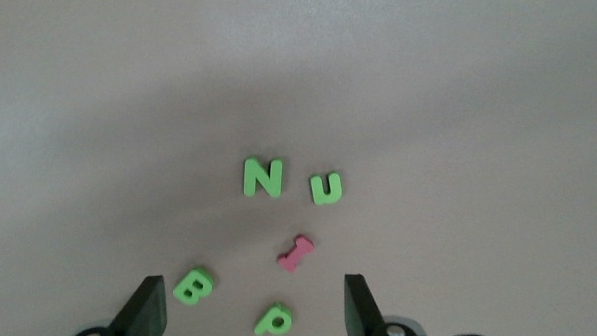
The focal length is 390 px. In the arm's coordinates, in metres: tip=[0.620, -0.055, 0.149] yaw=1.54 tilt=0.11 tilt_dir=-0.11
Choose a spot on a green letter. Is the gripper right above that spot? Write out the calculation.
Green letter: at (270, 180)
Where the gripper would land: (266, 182)
Gap right in the image ≈ 0.003 m
Gap up in the image ≈ 0.001 m
Image right, in the arm's axes = (cos(yaw), sin(yaw)) = (cos(1.54), sin(1.54)) = (0.031, 1.000)
Image up, in the arm's axes = (-sin(yaw), cos(yaw)) = (-1.000, 0.031)
Move = gap right · image right + gap up · image up = 0.003 · (0.031, 1.000) + 0.001 · (-1.000, 0.031) = (-0.001, 0.003) m
Goal = tip + move = (0.620, -0.055) + (-0.001, 0.003) = (0.619, -0.052) m
Length of the move = √((-0.001)² + 0.003²) = 0.003 m
Lined up (within 0.02 m)? 0.003 < 0.02, so yes
